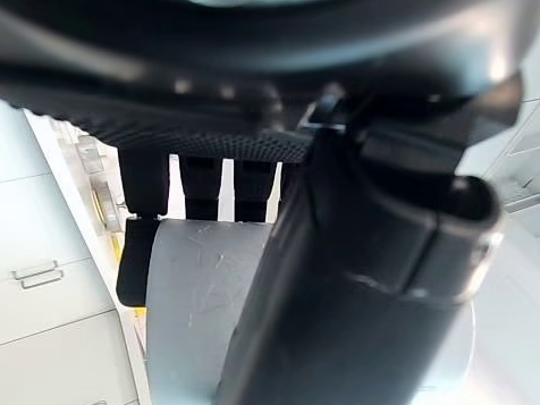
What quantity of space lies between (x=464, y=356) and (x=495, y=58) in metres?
0.10

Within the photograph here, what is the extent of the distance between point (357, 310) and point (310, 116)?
0.03 m

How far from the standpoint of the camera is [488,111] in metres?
0.06

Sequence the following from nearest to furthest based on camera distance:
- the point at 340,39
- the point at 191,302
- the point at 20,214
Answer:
the point at 340,39 < the point at 191,302 < the point at 20,214

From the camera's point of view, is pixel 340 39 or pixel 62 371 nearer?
pixel 340 39

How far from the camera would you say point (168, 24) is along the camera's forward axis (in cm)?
4.5

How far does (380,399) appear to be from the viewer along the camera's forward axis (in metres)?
0.06

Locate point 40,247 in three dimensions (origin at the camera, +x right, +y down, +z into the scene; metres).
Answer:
(-0.750, 0.149, 1.091)

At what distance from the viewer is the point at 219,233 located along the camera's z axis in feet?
0.37

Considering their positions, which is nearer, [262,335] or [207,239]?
[262,335]

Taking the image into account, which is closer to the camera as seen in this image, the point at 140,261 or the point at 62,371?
the point at 140,261

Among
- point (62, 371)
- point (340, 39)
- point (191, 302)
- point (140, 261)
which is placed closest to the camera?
point (340, 39)

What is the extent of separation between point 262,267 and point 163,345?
0.05m

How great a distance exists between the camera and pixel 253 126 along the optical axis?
5.5 cm

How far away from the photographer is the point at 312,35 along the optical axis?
4.6 cm

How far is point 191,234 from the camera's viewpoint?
0.11 m

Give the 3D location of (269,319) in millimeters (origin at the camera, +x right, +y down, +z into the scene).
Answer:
(0, 20, 58)

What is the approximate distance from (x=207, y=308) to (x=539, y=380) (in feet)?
6.34

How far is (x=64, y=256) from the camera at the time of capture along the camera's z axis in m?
1.15

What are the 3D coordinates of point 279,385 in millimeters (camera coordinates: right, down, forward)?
(2, 33, 59)

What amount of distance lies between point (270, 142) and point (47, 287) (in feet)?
4.72

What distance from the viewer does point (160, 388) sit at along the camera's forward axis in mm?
90
